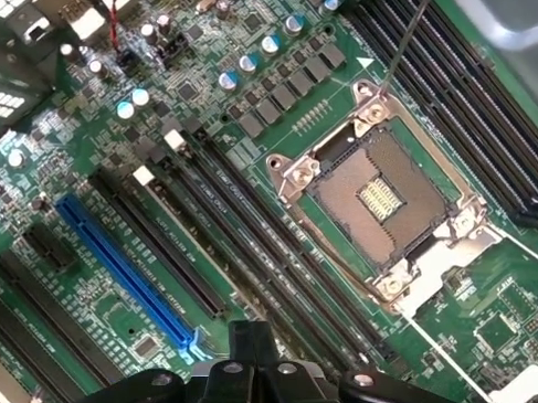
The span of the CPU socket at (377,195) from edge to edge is 7.9 cm.
